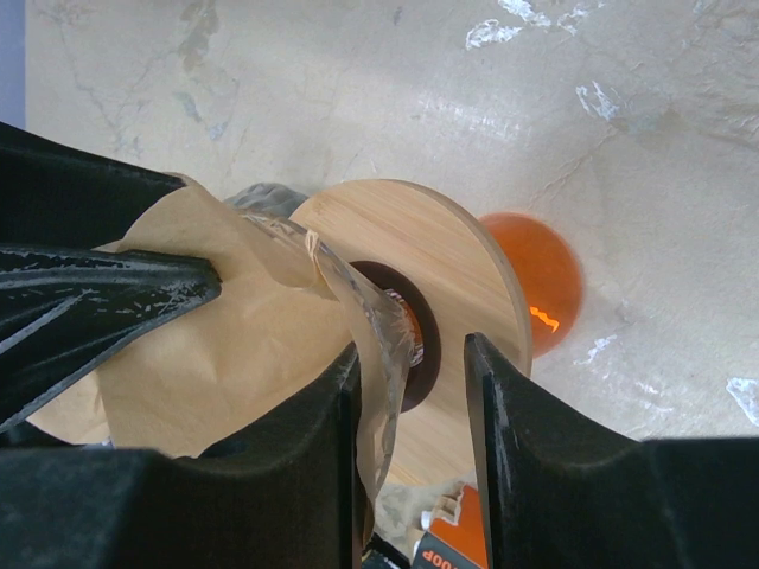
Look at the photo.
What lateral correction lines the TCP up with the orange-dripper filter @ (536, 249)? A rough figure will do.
3 inches right
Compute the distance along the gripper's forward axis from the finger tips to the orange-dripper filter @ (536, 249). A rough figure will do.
6 inches
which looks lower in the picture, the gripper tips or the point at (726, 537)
the point at (726, 537)
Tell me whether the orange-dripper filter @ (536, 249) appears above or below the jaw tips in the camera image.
above
